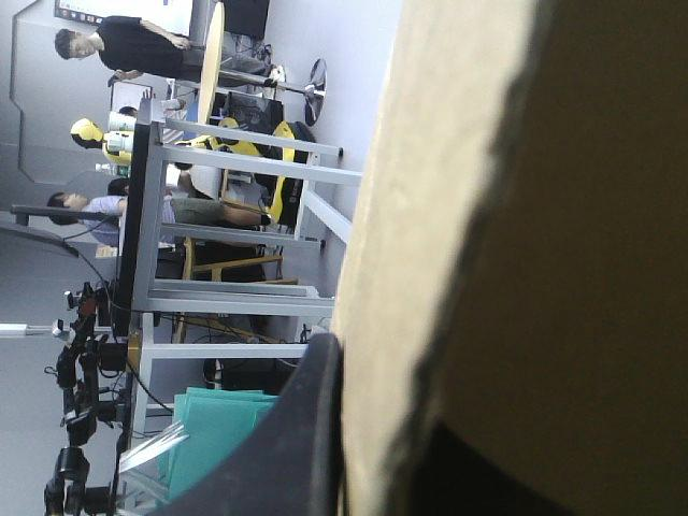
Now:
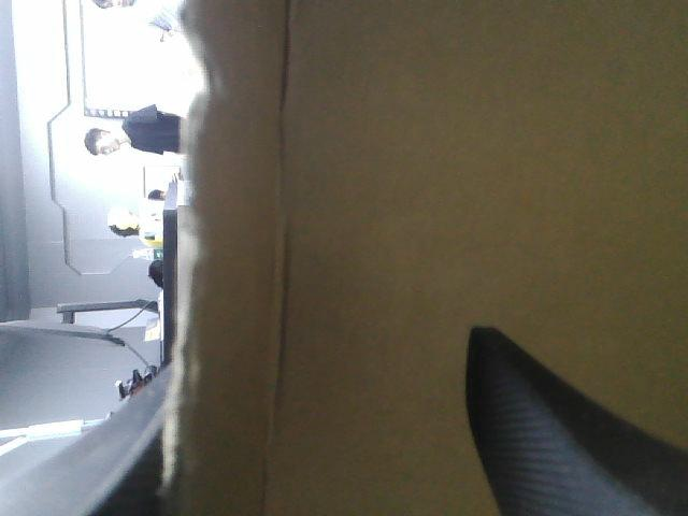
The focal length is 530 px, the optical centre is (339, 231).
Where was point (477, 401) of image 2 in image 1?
on the gripper
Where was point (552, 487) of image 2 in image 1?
on the gripper
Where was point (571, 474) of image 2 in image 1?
on the gripper
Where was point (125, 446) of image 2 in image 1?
on the gripper
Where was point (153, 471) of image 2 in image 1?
on the gripper
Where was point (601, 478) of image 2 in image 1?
on the gripper
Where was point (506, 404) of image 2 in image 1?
on the gripper
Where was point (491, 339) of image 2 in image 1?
on the gripper
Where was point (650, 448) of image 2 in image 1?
on the gripper
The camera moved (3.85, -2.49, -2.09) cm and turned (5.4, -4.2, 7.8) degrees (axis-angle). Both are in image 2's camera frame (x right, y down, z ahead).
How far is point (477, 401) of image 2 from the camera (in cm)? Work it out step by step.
In image 1: it moves with the camera, so can't triangulate
Depth ≈ 11.1 cm
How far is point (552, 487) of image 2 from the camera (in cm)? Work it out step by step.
In image 1: it moves with the camera, so can't triangulate
Depth ≈ 7.8 cm
